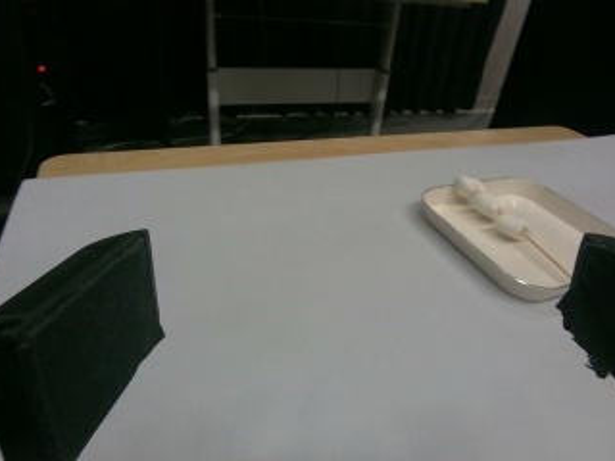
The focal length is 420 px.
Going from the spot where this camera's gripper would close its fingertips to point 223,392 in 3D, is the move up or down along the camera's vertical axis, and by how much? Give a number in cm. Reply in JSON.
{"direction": "down", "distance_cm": 8.0}

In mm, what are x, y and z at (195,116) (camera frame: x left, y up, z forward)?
(524, 534, 1966)

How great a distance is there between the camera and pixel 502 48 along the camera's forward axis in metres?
2.558

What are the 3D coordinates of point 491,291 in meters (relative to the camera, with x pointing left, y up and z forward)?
(-0.138, -0.045, 0.307)

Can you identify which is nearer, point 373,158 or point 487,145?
point 373,158

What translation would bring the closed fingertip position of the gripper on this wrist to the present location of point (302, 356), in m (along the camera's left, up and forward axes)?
(0.016, -0.067, 0.135)

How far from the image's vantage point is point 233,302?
28.2 centimetres

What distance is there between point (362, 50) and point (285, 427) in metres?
2.089

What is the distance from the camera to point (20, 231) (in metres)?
0.328

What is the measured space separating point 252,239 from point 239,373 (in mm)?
129

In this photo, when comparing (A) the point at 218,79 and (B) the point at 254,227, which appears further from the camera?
(A) the point at 218,79

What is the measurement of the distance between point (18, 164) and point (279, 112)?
1.252 metres

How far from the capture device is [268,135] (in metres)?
2.096

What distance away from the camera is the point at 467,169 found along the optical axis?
0.484 metres

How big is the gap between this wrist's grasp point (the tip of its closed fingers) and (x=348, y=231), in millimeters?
248

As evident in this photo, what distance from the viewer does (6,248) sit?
0.311 metres

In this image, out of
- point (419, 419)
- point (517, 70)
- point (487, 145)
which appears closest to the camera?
point (419, 419)

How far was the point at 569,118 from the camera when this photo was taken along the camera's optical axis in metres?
1.129

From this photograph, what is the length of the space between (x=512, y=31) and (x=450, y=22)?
544 mm

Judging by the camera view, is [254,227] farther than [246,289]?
Yes

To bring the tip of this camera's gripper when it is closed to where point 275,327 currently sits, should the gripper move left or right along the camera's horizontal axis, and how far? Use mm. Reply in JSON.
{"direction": "left", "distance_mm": 33}

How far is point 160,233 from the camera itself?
0.340m

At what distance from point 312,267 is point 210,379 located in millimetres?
115

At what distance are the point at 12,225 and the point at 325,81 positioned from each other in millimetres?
1651

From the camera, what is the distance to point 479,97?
8.877 feet

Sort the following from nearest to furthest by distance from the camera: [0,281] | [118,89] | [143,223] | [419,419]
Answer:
[419,419] → [0,281] → [143,223] → [118,89]

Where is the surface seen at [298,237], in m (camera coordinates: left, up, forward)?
(0.007, -0.006, 0.348)
